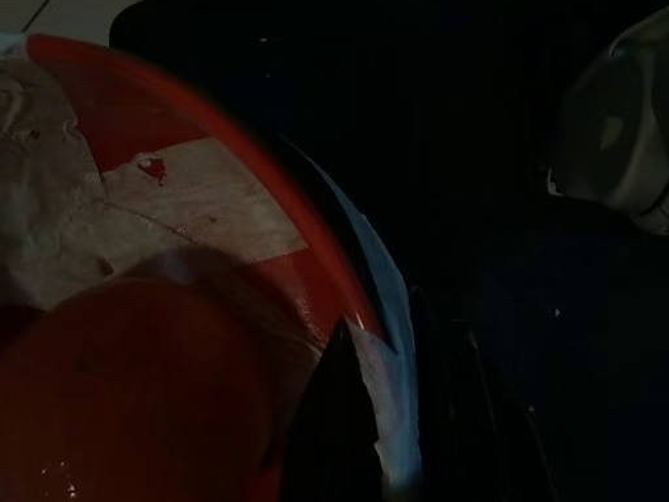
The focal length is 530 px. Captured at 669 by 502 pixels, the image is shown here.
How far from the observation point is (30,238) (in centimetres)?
14.0

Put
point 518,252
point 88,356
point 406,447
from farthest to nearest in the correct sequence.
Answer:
point 518,252 > point 88,356 > point 406,447

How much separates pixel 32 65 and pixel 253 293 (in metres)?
0.07

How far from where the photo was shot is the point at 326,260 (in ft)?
0.25

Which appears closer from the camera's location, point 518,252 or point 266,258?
point 266,258

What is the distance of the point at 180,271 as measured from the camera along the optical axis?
13.7cm

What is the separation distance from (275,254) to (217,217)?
16 mm

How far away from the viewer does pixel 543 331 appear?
51.8 centimetres

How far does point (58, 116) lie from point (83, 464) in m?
0.07

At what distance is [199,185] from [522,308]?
0.45 m

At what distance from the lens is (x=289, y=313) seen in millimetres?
129

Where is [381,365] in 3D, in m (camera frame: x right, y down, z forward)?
(0.006, 0.016, 0.072)

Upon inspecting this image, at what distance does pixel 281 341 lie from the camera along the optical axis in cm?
13.2

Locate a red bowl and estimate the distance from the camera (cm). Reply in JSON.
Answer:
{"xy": [197, 231], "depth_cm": 13.1}

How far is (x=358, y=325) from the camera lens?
0.240 feet

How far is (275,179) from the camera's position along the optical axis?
0.248 ft

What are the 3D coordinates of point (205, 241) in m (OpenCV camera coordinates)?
(-0.032, -0.002, 0.131)
